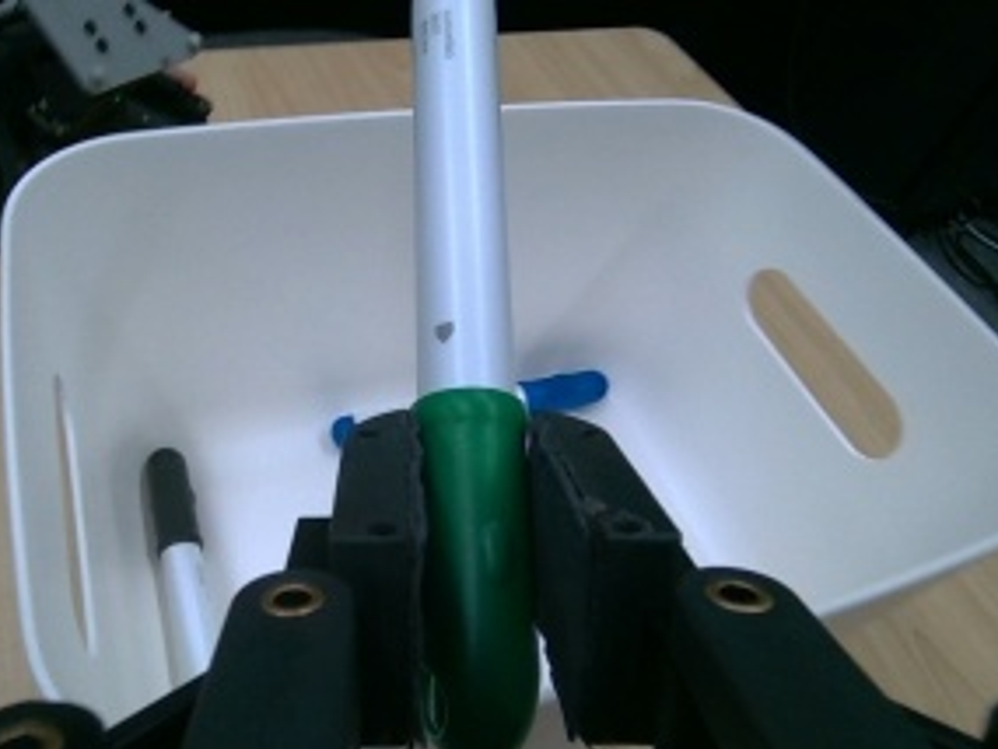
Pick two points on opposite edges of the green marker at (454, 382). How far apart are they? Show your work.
Real size ≈ 1.3 cm
Edge pixels: (421, 384), (512, 381)
Size in the image = √((512 − 421)² + (384 − 381)²) = 91 px
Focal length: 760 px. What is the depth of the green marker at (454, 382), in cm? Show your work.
Depth = focal length × real size / size in the image = 760 × 1.3 / 91 = 10.9 cm
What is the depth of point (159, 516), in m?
0.28
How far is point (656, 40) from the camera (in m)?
0.62
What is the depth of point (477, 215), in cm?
12.0
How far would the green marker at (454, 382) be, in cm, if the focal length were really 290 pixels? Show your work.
Depth = focal length × real size / size in the image = 290 × 1.3 / 91 = 4.1 cm
